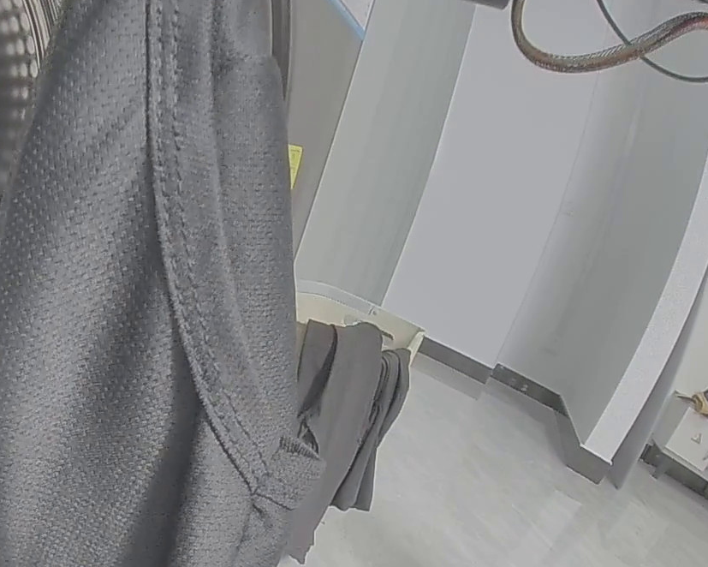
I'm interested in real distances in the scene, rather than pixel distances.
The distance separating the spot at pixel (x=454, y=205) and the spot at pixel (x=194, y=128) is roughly 2.44 m.
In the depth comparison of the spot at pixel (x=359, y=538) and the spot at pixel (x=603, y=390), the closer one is the spot at pixel (x=359, y=538).
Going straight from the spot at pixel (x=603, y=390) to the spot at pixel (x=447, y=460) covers 0.93 m.
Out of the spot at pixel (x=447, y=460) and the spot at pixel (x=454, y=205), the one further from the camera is the spot at pixel (x=454, y=205).
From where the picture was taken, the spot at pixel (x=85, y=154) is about 0.08 m away.
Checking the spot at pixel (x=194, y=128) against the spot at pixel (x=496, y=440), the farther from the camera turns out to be the spot at pixel (x=496, y=440).
